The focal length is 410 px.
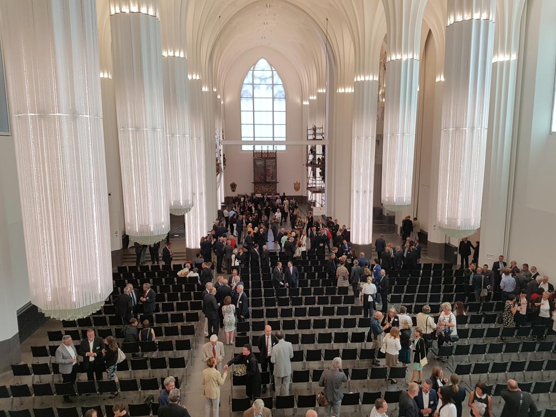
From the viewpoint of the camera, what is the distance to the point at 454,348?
29.0 feet

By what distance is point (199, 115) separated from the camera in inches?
722

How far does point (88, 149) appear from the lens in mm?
5418

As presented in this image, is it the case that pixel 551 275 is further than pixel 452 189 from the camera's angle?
Yes

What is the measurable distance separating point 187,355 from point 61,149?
5902mm

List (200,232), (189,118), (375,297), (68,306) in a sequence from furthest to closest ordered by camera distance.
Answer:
(200,232) → (189,118) → (375,297) → (68,306)

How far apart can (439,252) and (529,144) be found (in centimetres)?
680

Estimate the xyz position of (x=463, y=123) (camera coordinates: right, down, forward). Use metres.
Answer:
(4.32, -1.98, 9.65)

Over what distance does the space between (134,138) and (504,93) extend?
474 inches

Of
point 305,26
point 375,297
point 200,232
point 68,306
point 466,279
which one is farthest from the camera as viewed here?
point 305,26

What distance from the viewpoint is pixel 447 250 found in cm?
1848

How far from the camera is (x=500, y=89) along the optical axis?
14016 mm

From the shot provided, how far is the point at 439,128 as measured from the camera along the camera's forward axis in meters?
19.0

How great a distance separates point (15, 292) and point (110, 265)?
574cm

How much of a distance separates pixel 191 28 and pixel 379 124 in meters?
13.0

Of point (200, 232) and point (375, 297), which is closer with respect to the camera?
point (375, 297)

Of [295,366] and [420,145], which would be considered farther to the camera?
[420,145]

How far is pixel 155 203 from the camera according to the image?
9.48m

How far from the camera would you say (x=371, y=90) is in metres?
18.3

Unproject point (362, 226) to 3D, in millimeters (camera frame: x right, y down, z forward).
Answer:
(3962, 828, 19438)

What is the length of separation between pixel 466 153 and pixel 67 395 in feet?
32.0

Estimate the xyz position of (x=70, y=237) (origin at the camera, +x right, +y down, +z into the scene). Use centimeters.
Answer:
(-268, 38, 535)

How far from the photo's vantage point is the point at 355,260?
41.3 ft
